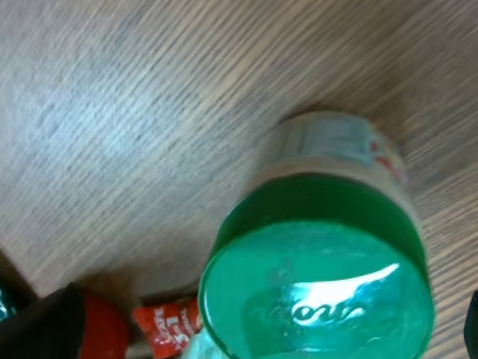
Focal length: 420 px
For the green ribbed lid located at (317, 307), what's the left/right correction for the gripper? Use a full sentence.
Measured sideways from the fingers, the position of the green ribbed lid located at (317, 307) is 0.5 inches to the right.
